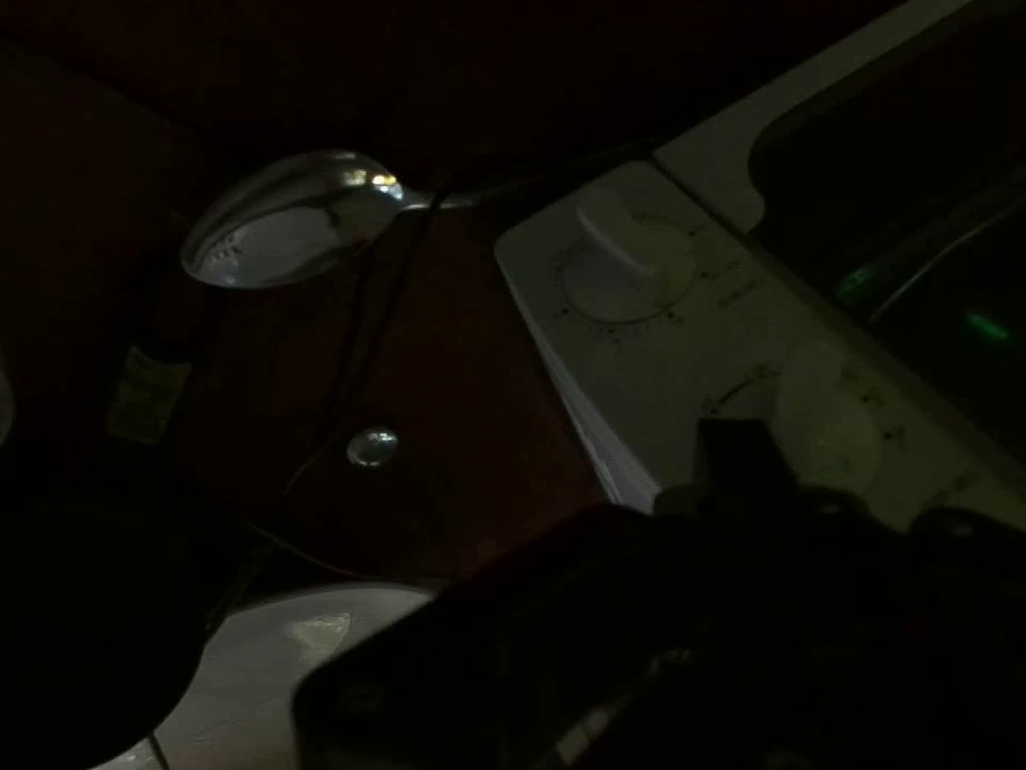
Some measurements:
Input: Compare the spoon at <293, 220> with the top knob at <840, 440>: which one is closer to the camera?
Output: The top knob.
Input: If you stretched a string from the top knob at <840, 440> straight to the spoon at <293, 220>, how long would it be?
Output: 15.2 cm.
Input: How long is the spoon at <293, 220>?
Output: 5.9 cm.
